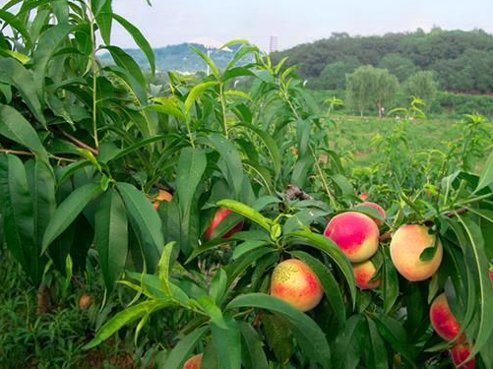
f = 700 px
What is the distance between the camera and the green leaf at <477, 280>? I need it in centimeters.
It's about 85.8 cm away.
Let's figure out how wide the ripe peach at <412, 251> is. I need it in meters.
Probably around 0.072 m.
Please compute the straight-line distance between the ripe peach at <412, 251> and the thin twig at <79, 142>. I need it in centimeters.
It comes to 45.1 cm.
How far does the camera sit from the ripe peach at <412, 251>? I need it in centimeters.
Depth: 86.7 cm.
